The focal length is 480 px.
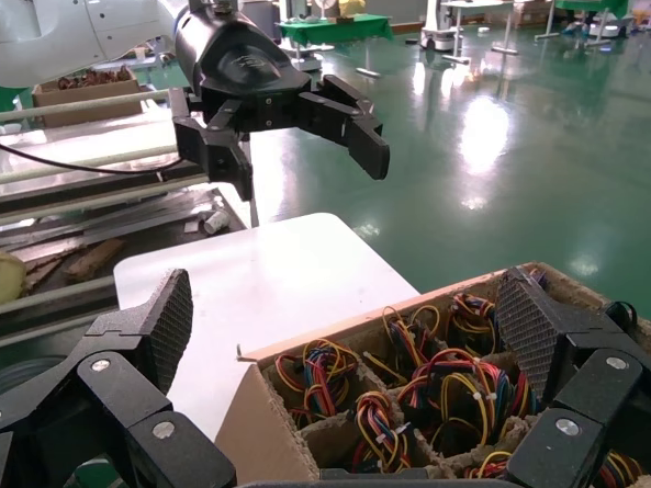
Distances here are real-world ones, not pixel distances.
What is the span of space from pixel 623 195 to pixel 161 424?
3.240 metres

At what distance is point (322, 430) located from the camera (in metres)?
0.424

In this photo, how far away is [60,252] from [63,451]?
1.870 meters

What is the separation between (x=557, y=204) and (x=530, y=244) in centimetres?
47.6

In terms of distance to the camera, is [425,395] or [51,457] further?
[425,395]

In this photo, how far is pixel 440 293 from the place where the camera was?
570mm

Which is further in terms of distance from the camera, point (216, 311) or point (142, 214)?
point (142, 214)

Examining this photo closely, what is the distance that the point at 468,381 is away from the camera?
1.359 ft

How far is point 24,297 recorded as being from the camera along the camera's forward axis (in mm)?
1473

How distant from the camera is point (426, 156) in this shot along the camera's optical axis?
3.328m

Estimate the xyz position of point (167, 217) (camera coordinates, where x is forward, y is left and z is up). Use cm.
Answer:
(192.4, 64.1, 10.6)

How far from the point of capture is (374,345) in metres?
0.516

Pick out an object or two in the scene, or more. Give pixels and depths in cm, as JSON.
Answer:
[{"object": "white table", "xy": [271, 285], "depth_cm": 101.7}]

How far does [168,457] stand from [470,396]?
0.442 m

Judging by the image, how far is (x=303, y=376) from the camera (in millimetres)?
465

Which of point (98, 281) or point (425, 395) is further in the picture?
point (98, 281)

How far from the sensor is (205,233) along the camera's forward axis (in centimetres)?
181.0

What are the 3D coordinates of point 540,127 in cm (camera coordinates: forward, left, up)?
(371.2, -164.0, 88.6)
